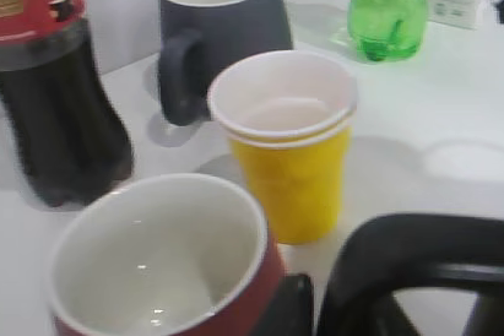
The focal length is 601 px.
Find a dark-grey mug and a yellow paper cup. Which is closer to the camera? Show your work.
Dark-grey mug: at (221, 24), depth ~ 36.4 cm
Yellow paper cup: at (287, 147), depth ~ 26.9 cm
Depths: 26.9 < 36.4
Closer: yellow paper cup
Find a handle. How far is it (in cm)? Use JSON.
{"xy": [416, 277], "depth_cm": 8.8}
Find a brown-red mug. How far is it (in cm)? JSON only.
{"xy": [160, 314], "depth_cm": 26.9}
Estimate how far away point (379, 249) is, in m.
0.09
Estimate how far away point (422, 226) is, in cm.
9.5
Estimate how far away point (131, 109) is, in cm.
42.8
